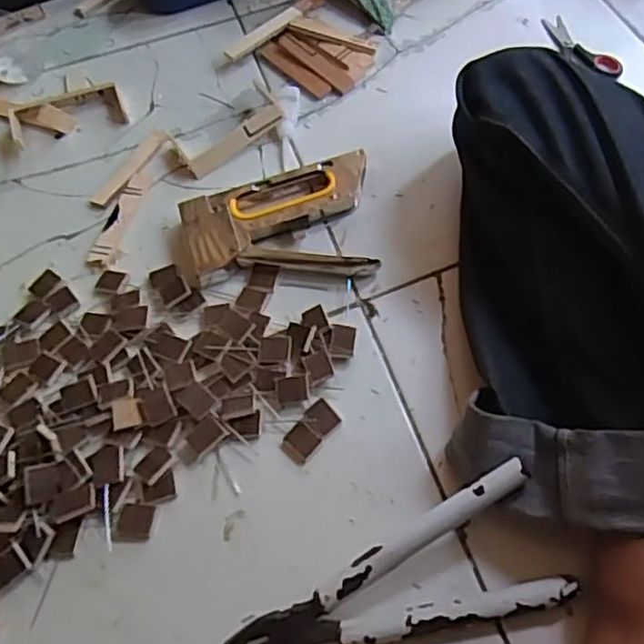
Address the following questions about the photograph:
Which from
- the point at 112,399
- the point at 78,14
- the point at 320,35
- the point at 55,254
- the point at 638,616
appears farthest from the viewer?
the point at 78,14

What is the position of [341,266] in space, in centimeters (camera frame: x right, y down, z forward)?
(1.9, -5.0, 55.5)

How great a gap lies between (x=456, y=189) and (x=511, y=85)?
13.0 cm

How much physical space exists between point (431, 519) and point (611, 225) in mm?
224

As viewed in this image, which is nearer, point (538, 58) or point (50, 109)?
point (538, 58)

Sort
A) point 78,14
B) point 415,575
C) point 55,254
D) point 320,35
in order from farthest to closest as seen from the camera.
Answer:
point 78,14 → point 320,35 → point 55,254 → point 415,575

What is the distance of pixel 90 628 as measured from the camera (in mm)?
483

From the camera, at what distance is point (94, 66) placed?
2.314ft

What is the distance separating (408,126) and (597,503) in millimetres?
384

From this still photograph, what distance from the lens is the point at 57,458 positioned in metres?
0.509

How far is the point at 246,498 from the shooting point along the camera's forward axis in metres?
0.503

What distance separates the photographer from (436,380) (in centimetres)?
51.8

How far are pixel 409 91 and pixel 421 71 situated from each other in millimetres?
32

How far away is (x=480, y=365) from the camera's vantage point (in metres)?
0.480

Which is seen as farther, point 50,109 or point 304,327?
point 50,109

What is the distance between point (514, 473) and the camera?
1.426ft

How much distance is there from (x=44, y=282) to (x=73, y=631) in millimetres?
261

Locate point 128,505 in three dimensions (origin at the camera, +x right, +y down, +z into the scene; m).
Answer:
(-0.128, 0.118, 0.506)

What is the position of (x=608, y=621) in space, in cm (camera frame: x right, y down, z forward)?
(16.8, 16.8, 40.3)

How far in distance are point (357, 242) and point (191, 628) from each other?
30.1cm

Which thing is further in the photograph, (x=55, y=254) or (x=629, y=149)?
(x=55, y=254)

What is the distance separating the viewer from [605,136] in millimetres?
431

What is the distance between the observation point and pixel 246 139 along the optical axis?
63.2 centimetres
